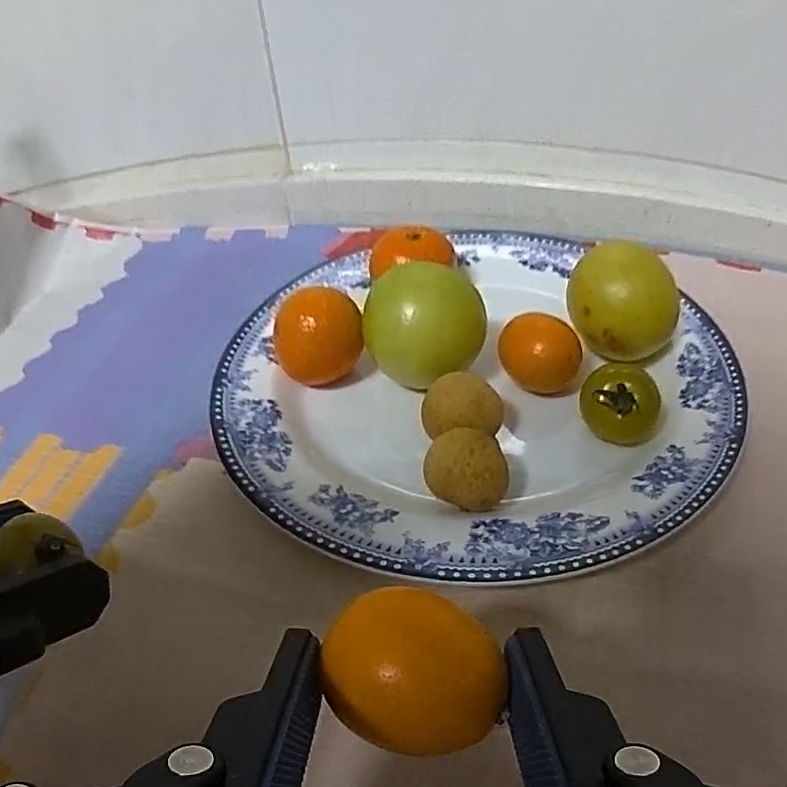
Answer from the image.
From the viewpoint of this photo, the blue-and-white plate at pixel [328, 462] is 21.8 centimeters away.
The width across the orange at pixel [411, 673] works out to 3.5 centimeters.
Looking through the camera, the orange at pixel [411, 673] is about 10.2 centimeters away.
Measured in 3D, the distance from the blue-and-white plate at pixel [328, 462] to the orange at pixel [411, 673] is 12.6 centimeters.
